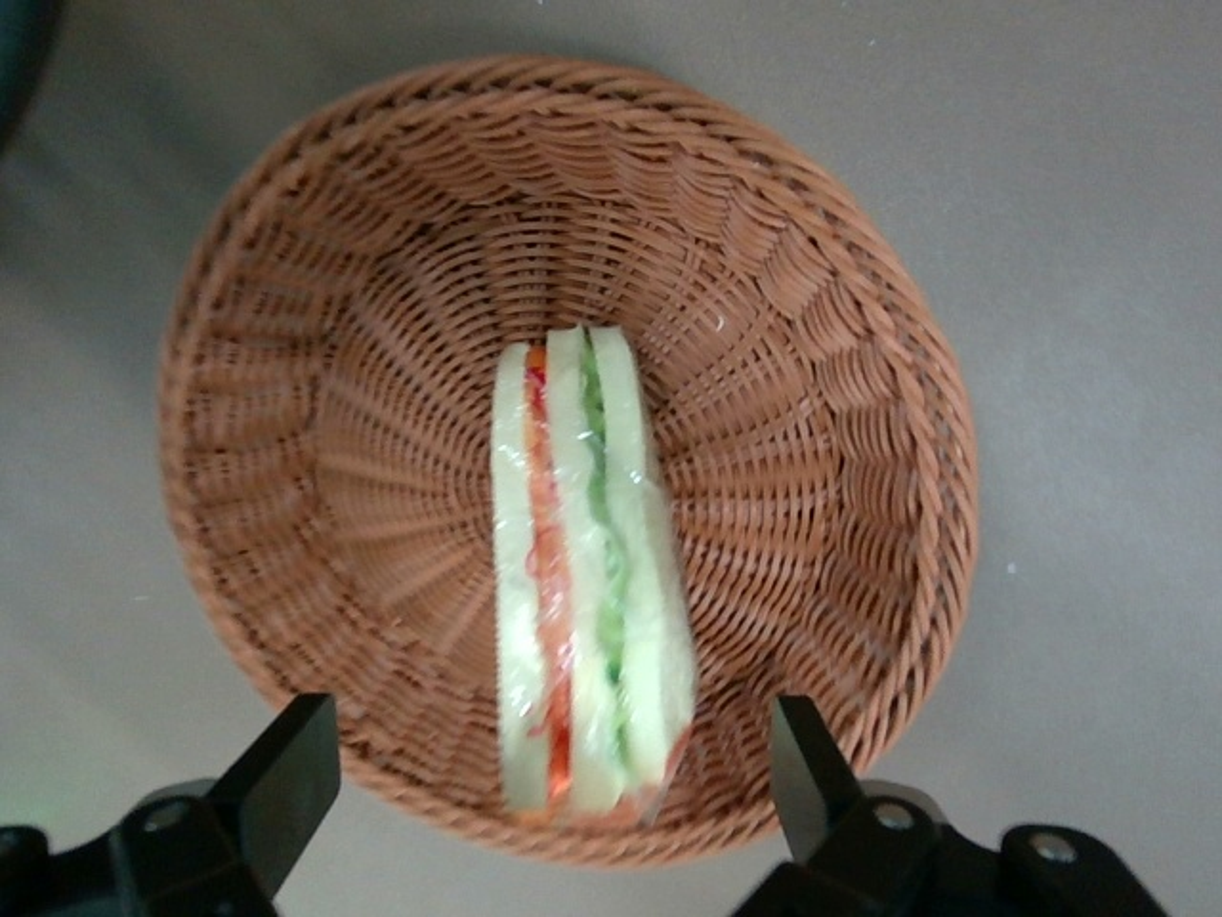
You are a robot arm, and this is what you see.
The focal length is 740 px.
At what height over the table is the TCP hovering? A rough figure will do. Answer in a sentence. I'd estimate 15 centimeters.
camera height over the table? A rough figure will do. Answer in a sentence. It's 28 centimeters up.
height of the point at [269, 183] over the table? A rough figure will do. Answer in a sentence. It's 5 centimeters up.
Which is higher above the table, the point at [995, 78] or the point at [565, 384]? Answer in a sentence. It's the point at [565, 384].
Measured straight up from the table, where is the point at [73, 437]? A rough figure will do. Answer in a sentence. Its height is 0 centimeters.
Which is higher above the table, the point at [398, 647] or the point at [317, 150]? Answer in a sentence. It's the point at [317, 150].
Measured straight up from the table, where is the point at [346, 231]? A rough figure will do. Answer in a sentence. It's 3 centimeters up.
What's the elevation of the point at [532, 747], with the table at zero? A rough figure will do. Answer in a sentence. Its height is 12 centimeters.
